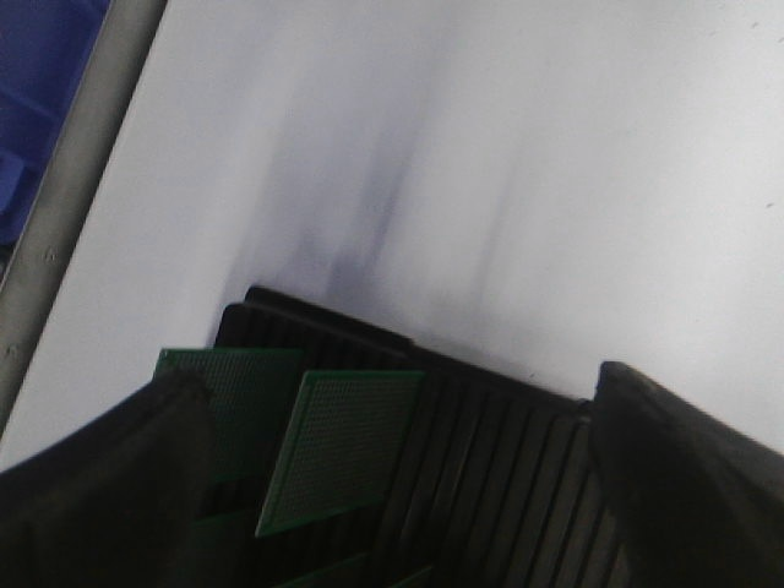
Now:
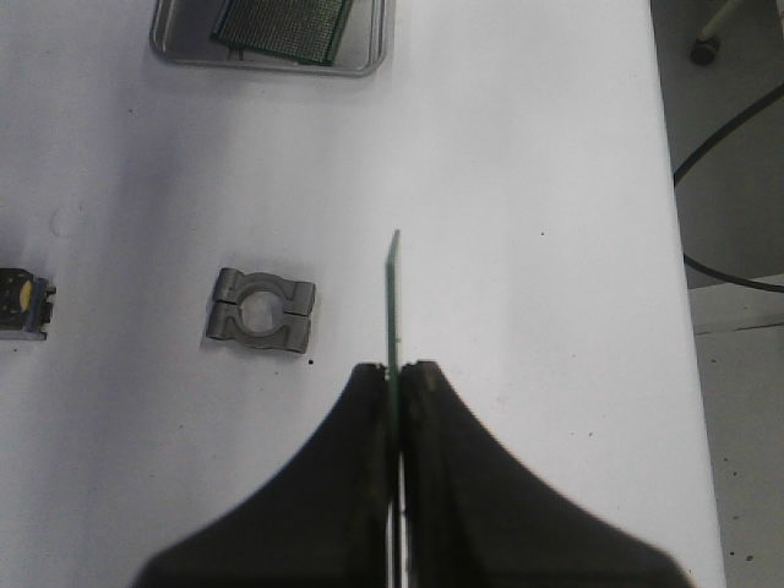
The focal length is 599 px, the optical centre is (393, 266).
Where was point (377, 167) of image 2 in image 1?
out of view
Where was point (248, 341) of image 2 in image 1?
out of view
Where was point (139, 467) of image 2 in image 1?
[482, 56]
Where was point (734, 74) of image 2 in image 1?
out of view
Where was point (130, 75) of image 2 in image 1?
out of view
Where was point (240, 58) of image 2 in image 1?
out of view
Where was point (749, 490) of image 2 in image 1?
out of view
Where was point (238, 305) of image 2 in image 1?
out of view
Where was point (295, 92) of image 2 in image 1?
out of view
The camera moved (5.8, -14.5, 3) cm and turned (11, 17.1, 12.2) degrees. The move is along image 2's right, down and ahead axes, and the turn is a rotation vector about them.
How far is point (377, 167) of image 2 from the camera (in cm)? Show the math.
Same point in image 1: out of view, so can't triangulate
Depth by eye ~ 36.1 cm
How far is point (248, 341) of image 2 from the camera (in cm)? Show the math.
Same point in image 1: out of view, so can't triangulate
Depth by eye ~ 31.5 cm
